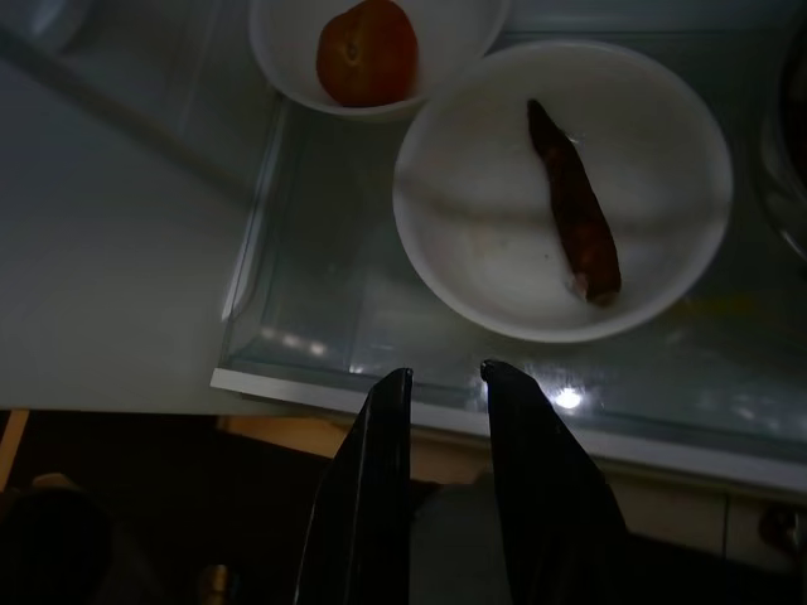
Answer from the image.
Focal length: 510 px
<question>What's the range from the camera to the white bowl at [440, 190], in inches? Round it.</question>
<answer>Its depth is about 11 in.</answer>
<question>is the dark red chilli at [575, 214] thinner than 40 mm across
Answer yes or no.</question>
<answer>Yes</answer>
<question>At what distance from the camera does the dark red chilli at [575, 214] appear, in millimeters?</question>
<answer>Estimated at 261 mm.</answer>
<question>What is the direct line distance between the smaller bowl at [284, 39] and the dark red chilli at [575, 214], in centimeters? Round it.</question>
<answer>My estimate is 20 cm.</answer>
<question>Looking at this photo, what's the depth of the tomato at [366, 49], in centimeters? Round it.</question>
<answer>Somewhere near 28 cm.</answer>
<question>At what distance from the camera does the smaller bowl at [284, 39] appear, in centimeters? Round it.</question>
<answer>Somewhere near 31 cm.</answer>
